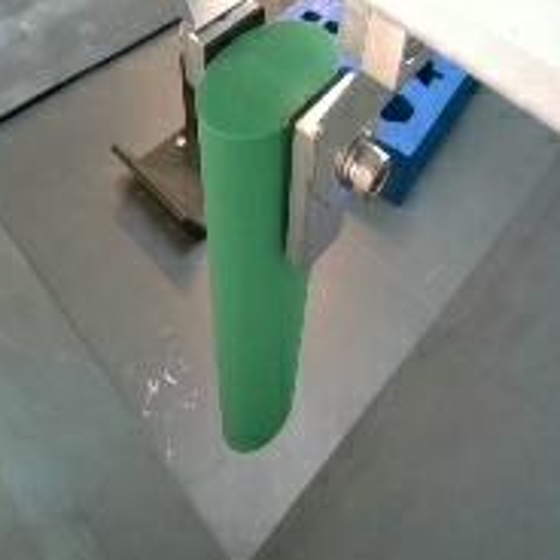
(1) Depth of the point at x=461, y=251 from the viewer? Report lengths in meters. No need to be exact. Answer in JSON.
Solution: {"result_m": 0.48}
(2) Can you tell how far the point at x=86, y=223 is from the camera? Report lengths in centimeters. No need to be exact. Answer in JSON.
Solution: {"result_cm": 48}
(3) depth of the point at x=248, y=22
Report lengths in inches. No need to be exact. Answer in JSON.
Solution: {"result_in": 5}
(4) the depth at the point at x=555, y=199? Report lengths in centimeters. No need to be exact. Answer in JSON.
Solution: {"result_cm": 47}
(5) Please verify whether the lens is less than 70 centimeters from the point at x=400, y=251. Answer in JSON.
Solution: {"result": true}
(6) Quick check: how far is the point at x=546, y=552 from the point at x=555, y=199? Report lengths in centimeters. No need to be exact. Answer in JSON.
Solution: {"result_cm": 34}
